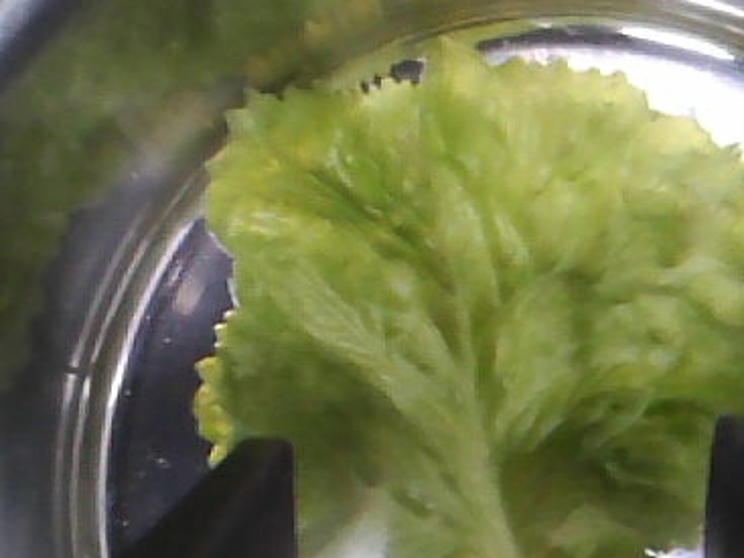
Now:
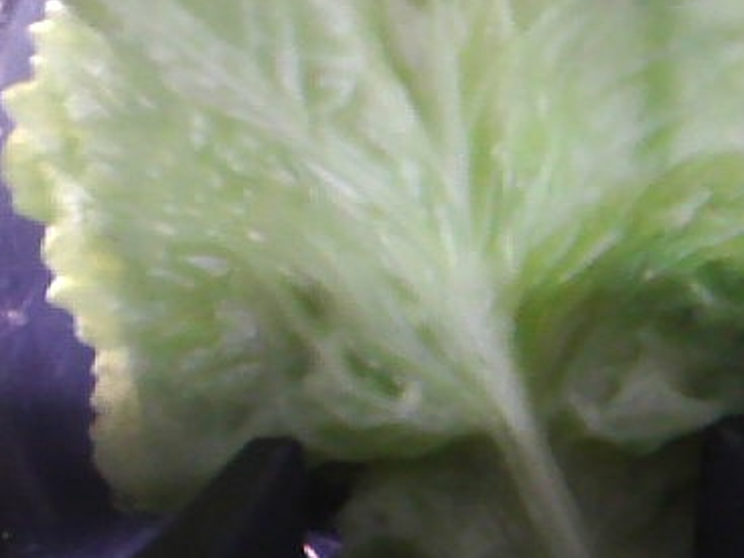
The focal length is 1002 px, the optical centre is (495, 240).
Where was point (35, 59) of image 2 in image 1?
[236, 317]
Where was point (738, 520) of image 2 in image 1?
on the gripper
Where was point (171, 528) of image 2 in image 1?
on the gripper
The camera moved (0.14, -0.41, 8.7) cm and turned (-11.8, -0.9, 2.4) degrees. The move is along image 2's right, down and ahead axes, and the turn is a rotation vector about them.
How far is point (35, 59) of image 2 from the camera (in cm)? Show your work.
Match in image 1: (236, 317)
Lens distortion: small
Without the rotation = (236, 317) rotated by (11.8, 0.9, -2.4) degrees = (251, 120)
Disparity in x = 251 - 35 = 216 px
Pixels from centre = 251 - 495 = -244 px
Depth = (focal length * move right - pixels from centre * move ahead) / disparity = (1002 * 0.14 - (-244) * 8.7) / 216 = (140.28 - (-2122.8)) / 216 = 2263.08 / 216 = 10.5 cm
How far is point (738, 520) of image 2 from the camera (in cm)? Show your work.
Match in image 1: it moves with the camera, so can't triangulate
Estimated depth ≈ 10.2 cm
